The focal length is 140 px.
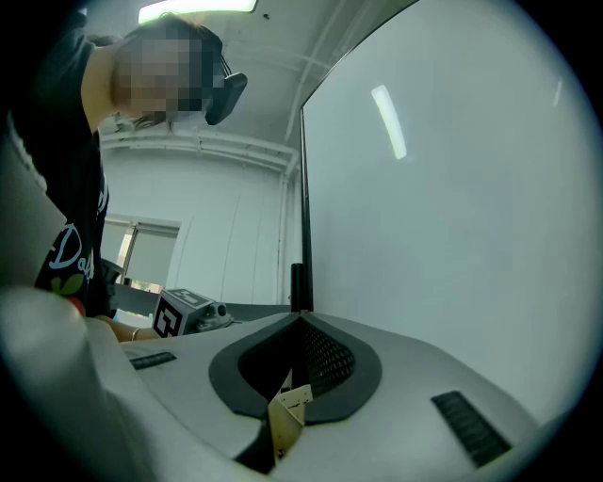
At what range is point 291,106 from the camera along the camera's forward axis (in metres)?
1.573

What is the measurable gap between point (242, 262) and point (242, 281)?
18.9 centimetres

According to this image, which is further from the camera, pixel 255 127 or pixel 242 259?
pixel 255 127

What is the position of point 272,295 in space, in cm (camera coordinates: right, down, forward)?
(-28.3, 53.3, 128.8)

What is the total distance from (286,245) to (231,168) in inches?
49.51

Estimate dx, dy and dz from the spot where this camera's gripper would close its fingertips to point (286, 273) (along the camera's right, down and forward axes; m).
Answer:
(-0.152, 0.294, 1.304)

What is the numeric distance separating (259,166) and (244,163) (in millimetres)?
210

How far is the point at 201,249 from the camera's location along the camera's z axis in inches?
47.02

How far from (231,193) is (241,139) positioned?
64.9 centimetres

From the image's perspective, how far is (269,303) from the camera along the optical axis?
125.4 centimetres

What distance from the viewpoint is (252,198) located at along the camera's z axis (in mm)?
1590

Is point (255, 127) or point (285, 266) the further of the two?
point (255, 127)

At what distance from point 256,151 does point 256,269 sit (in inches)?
58.44

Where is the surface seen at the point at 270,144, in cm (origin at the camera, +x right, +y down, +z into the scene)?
(-38.1, -114.1, 151.2)

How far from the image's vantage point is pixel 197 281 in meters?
1.086

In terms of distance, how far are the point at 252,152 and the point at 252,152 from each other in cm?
1.9

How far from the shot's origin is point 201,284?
1092mm

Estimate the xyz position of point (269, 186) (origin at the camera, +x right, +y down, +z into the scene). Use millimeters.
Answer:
(-417, -669, 1736)

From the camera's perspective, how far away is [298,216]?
171.0 cm

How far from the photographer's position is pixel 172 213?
1.187 meters

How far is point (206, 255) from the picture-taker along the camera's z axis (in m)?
1.199

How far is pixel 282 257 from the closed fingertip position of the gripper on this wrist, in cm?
135.6

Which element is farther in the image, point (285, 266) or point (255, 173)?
point (255, 173)

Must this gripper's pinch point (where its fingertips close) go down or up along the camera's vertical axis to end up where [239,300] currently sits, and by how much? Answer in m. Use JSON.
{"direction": "down", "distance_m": 0.505}
